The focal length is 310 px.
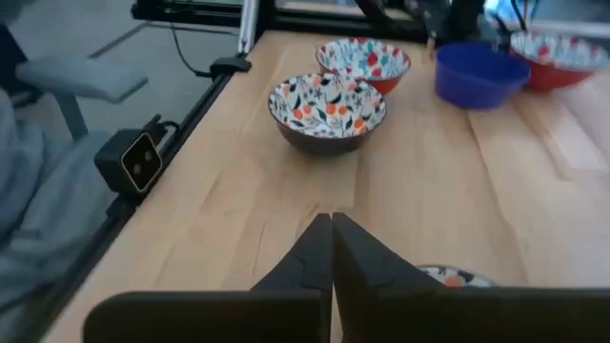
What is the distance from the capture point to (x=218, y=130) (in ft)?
1.209

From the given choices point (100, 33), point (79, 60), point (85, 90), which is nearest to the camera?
point (85, 90)

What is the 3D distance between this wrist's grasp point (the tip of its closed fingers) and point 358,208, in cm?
18.4

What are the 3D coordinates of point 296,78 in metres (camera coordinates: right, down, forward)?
(-0.007, -0.107, 0.348)

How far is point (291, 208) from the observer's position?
0.288 meters

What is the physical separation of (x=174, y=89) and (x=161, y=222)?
5.975 feet

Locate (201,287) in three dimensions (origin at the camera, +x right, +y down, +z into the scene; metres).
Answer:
(-0.076, 0.085, 0.231)

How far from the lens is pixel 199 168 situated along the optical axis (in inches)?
12.70

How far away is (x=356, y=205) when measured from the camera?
29.1 cm

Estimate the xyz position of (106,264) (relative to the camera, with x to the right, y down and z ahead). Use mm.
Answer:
(-156, 72, 243)

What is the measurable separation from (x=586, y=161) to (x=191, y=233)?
425 millimetres

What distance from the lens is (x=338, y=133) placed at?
13.82 inches

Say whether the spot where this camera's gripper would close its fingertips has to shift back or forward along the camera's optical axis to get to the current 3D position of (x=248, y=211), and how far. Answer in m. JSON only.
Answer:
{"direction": "forward", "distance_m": 0.174}

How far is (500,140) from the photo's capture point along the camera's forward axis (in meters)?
0.365

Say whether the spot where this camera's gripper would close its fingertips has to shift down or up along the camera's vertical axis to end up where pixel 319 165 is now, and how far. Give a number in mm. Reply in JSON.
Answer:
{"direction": "up", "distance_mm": 28}

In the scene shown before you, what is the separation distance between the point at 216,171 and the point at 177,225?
0.072 meters

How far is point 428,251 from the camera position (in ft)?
0.844

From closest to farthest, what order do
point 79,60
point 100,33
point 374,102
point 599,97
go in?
point 374,102 → point 599,97 → point 79,60 → point 100,33

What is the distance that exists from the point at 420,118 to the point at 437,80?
0.256 feet

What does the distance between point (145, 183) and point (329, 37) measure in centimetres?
43.9

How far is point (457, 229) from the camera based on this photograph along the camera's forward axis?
274mm

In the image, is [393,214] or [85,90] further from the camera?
[85,90]

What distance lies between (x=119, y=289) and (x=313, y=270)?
224mm

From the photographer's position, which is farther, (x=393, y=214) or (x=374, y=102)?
(x=374, y=102)

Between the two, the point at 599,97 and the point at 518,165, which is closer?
the point at 518,165

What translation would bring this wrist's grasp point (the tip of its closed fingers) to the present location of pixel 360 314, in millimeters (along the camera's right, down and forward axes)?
(3, 14, -39)

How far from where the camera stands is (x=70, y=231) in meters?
0.417
